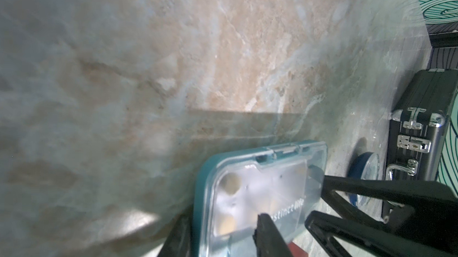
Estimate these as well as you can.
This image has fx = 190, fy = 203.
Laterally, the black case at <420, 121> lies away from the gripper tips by 33.3cm to the right.
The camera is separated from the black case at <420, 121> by 30.9cm.
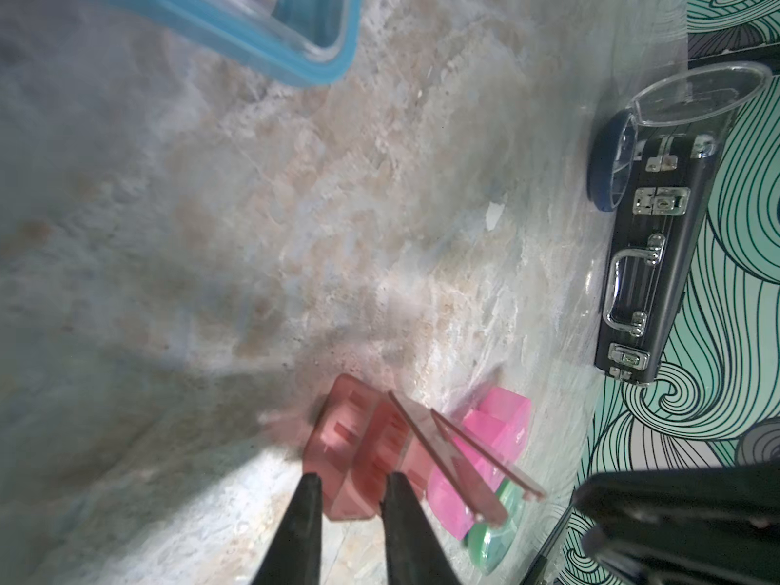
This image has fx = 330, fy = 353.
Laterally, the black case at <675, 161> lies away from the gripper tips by 30.8cm to the right.
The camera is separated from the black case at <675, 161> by 31.1cm.
